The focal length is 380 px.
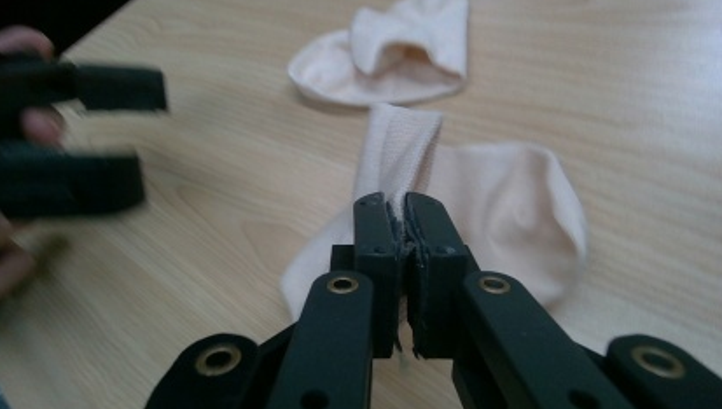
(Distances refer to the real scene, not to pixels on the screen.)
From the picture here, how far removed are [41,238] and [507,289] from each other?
0.904 ft

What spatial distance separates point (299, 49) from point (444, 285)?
24.4 cm

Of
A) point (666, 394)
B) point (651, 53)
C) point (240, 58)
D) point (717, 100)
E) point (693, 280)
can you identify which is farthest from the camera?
point (240, 58)

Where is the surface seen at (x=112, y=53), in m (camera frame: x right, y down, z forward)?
(-0.227, -0.138, 0.347)

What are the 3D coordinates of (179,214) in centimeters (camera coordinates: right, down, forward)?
(-10.2, 0.5, 21.4)

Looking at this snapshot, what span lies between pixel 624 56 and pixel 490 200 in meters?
0.123

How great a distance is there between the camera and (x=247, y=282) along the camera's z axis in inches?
7.07

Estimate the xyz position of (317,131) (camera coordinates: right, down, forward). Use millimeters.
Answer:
(-26, -42, 223)

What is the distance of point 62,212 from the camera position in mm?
146

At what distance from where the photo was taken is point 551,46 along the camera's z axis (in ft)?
0.701

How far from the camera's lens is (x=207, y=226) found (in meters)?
0.204

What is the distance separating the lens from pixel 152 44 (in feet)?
1.103

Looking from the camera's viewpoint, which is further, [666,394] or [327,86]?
[327,86]

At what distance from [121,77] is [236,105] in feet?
0.271

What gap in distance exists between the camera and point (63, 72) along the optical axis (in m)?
0.167

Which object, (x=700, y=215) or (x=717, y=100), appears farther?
(x=717, y=100)

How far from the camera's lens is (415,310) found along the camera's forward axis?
0.263 feet

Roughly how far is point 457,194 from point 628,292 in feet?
0.236

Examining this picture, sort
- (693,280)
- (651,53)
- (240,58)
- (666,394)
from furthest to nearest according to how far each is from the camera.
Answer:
(240,58), (651,53), (693,280), (666,394)

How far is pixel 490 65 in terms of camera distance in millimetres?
217

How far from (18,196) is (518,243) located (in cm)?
18.6

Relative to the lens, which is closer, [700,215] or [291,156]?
[700,215]

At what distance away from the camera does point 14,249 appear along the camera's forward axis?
199mm
